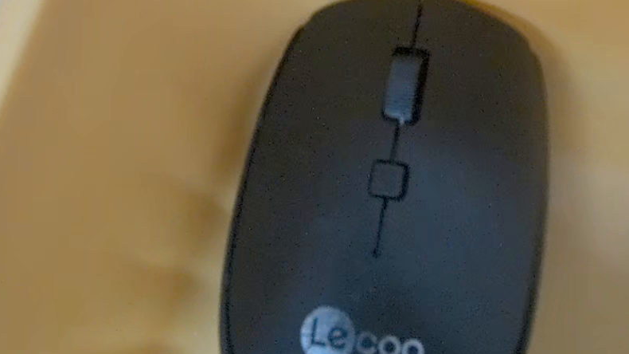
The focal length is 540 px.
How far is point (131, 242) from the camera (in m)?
0.096
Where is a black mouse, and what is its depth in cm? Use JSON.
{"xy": [388, 223], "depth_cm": 9.1}
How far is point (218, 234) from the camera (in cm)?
11.7
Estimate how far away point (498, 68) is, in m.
0.100
